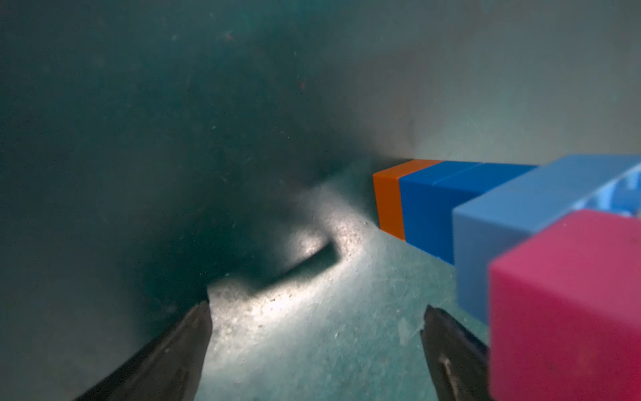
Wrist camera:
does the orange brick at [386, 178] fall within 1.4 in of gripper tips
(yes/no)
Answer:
No.
